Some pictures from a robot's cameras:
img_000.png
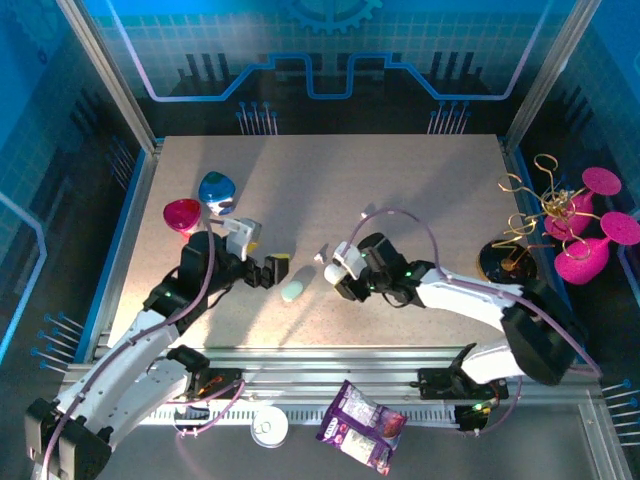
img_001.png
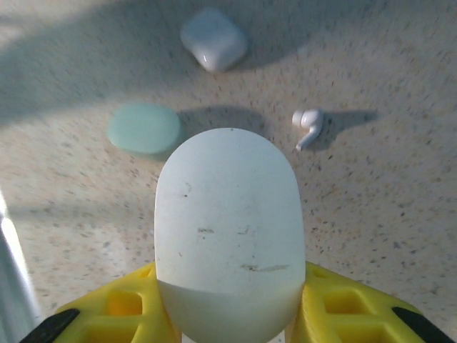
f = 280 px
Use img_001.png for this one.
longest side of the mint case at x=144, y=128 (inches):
2.3
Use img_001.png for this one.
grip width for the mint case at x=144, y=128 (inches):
1.6
